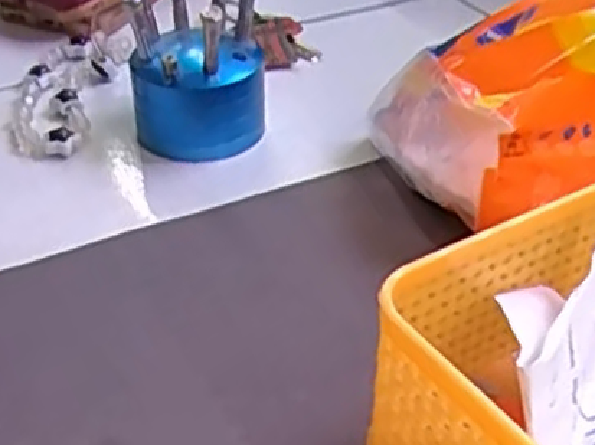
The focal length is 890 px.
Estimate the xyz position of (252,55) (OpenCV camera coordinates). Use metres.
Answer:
(-0.020, -0.072, 0.389)

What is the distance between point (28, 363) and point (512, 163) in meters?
0.178

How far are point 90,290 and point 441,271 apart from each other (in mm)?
139

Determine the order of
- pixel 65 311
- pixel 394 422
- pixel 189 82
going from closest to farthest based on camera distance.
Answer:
pixel 394 422 < pixel 65 311 < pixel 189 82

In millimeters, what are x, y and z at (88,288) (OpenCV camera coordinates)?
(-76, 24, 318)

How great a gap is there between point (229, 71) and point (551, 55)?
0.128m

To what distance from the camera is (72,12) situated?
1.546 feet

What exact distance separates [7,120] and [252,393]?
207 millimetres

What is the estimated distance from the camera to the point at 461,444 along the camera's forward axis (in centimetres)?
20.9

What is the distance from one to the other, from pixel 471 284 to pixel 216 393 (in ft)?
0.293

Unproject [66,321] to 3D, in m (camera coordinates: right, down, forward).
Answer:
(-0.080, 0.034, 0.303)

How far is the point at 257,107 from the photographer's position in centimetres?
39.3

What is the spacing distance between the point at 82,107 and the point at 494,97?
0.651 ft

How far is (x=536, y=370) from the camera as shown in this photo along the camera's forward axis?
21.2 cm

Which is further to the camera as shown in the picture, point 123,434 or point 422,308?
point 123,434

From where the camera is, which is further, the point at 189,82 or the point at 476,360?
the point at 189,82

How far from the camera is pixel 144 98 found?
0.389 meters

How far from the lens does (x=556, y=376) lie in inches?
8.77

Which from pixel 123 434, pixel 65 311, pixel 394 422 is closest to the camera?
pixel 394 422

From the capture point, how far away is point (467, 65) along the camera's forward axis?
0.326 meters

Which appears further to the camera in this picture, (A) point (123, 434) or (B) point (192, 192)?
(B) point (192, 192)

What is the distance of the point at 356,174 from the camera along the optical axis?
380 millimetres

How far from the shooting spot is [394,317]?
0.218 meters
